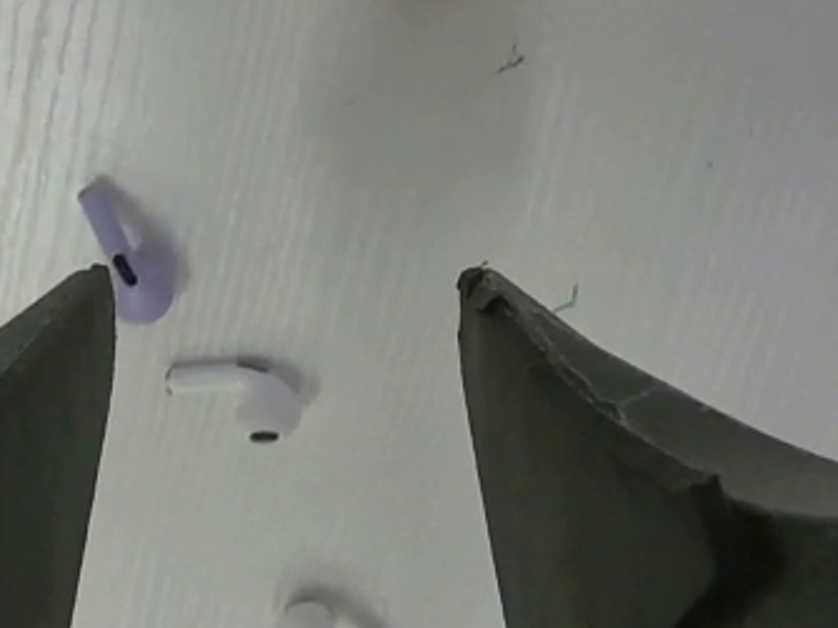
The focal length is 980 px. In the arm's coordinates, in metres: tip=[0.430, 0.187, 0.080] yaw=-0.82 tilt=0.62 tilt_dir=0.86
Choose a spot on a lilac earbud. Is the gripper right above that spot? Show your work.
Lilac earbud: at (138, 263)
Spot straight below the gripper: (311, 169)
Offset right in the image ≈ -0.038 m
Offset up in the image ≈ -0.020 m
Image right, in the arm's axes = (cos(yaw), sin(yaw)) = (cos(-0.82), sin(-0.82)) = (0.682, -0.731)
Image up, in the arm's axes = (-sin(yaw), cos(yaw)) = (0.731, 0.682)
Move = offset right × image right + offset up × image up = -0.038 × (0.682, -0.731) + (-0.020) × (0.731, 0.682) = (-0.041, 0.014) m
New position = tip + move = (0.430, 0.187) + (-0.041, 0.014) = (0.389, 0.201) m
Distance to move = √((-0.041)² + 0.014²) = 0.043 m
Lined up (within 0.02 m)? 0.043 ≥ 0.02, so no
